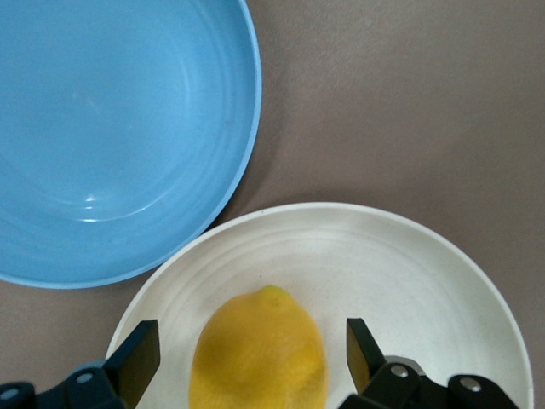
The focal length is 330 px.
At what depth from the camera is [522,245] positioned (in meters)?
0.191

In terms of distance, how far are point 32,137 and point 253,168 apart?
120 mm

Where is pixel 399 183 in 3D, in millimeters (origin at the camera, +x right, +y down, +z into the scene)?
(71, -13, 187)

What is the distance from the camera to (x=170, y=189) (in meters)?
0.178

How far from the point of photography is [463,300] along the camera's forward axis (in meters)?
0.174

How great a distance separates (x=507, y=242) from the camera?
0.627 feet

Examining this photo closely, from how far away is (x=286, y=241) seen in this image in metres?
0.178

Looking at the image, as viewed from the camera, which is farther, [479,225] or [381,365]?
[479,225]

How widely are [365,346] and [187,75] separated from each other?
155 mm

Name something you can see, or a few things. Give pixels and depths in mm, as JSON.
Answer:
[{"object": "lemon", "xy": [260, 354], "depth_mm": 140}]

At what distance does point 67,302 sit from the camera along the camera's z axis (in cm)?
19.1

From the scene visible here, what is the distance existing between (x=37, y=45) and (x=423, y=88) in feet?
0.684

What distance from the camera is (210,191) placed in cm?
16.5

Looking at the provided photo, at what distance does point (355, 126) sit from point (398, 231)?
6.3cm

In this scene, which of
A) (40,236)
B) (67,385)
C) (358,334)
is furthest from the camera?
(40,236)

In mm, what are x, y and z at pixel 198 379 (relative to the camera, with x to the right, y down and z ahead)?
(-34, 78, 147)

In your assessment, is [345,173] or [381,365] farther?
[345,173]

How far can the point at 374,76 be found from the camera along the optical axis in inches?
7.13
